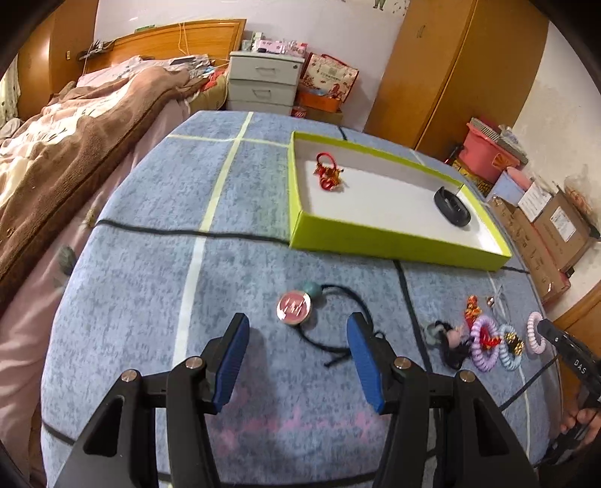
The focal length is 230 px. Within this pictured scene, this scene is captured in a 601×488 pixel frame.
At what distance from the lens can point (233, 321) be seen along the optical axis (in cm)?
10.8

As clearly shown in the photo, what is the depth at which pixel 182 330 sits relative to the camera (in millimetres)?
113

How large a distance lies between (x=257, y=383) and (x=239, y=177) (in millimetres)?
178

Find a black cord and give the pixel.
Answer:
(338, 338)

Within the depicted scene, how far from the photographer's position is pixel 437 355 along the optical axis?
0.134 meters

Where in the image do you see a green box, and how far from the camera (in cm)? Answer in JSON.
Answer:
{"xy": [394, 241], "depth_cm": 16.3}

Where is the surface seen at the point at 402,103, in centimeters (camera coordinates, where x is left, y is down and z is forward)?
(-60.3, -89.1, 100.7)

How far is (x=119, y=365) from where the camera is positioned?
0.089 meters

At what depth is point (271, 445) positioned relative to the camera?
0.087 metres

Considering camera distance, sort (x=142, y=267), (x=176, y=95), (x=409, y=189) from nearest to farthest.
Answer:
(x=142, y=267)
(x=409, y=189)
(x=176, y=95)

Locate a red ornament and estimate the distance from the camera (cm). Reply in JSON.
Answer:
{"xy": [329, 174], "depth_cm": 22.4}

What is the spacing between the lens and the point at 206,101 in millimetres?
826

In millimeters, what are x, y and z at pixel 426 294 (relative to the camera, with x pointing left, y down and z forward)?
(-107, 30, 168)

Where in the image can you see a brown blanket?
(56, 149)

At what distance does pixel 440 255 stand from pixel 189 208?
21.9cm

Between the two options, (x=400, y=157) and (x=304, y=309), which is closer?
(x=304, y=309)

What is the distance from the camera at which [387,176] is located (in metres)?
0.275

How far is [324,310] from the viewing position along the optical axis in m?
0.143

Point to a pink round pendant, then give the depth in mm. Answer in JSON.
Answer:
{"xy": [294, 308], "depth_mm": 133}

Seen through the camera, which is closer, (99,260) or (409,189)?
(99,260)

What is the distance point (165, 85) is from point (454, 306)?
33.73 inches

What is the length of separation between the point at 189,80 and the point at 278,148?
1083 mm

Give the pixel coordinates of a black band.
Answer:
(453, 206)
